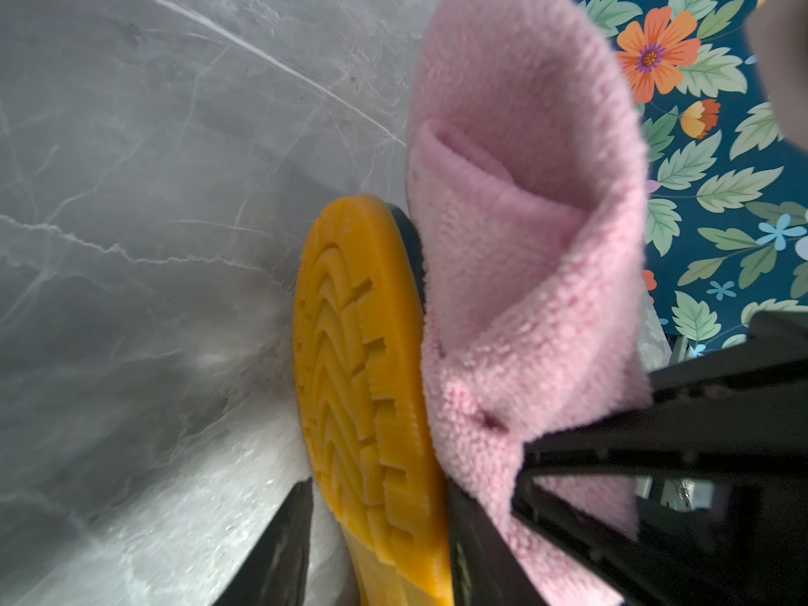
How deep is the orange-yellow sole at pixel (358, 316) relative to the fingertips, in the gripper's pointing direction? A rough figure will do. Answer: 0.02 m
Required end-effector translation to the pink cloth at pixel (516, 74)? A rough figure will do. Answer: right by 0.02 m, up by 0.10 m, forward by 0.01 m
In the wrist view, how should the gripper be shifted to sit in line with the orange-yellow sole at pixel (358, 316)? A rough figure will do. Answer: left by 0.01 m, up by 0.04 m
